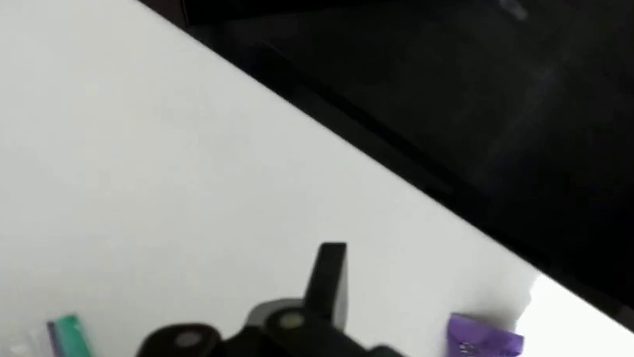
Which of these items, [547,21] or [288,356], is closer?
[288,356]

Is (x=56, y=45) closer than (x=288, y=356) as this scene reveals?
No

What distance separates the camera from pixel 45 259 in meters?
0.324

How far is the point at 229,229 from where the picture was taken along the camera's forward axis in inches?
12.94

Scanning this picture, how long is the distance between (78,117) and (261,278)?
127 millimetres

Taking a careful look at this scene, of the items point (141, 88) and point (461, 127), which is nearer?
point (141, 88)

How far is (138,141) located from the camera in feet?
1.052

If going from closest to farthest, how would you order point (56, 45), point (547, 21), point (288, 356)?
point (288, 356)
point (56, 45)
point (547, 21)

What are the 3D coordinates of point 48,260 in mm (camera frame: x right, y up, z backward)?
(-140, -44, -324)

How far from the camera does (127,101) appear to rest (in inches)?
12.54

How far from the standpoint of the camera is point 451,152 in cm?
121.0

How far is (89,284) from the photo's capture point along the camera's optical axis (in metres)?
0.326

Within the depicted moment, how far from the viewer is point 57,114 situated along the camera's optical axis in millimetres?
317

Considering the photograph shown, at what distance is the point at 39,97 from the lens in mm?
316

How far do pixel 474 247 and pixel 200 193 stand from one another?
0.162 m

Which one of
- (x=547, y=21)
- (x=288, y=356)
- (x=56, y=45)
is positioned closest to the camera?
(x=288, y=356)

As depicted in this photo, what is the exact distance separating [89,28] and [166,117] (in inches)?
2.23

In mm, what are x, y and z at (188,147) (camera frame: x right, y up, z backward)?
(-68, 16, -323)

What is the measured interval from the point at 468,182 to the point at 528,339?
35.33 inches

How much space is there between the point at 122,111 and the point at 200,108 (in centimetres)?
3.9

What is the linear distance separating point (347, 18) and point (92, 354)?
3.095 ft

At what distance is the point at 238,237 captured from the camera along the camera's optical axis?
329mm

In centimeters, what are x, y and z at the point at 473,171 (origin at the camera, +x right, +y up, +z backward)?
(33.8, 1.7, -121.8)
